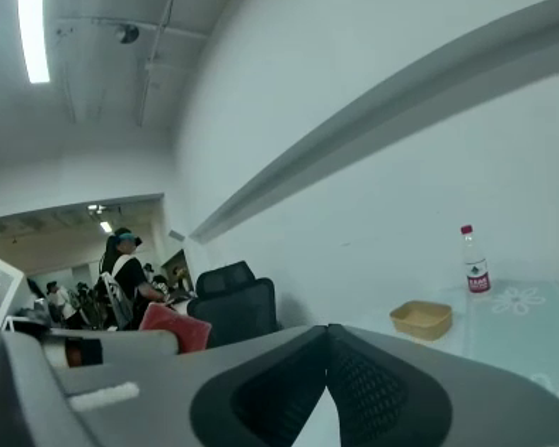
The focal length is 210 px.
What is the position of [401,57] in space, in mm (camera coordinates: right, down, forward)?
(351, -532, 497)

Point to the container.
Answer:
(422, 318)

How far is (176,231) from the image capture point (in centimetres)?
276.4

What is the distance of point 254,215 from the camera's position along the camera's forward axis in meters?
1.63

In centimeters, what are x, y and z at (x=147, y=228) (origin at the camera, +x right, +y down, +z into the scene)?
(-312.6, 11.0, 491.0)

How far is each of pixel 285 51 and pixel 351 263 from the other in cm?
110.1

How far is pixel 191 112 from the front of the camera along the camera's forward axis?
2.10 m

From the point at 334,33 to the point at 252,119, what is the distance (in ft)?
2.13

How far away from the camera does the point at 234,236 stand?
1.97 meters

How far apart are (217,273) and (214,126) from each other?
1.11 m

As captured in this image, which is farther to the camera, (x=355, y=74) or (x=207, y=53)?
(x=207, y=53)

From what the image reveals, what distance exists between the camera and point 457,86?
1.604 feet

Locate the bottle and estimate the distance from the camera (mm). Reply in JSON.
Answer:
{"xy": [477, 260], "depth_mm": 417}

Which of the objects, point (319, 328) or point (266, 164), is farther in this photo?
point (266, 164)

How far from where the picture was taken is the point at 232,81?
134.3 cm

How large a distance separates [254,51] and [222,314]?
5.101 feet

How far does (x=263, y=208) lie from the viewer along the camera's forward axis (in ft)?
4.95

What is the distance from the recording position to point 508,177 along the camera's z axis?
0.41 meters

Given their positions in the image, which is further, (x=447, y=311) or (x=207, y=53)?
(x=207, y=53)
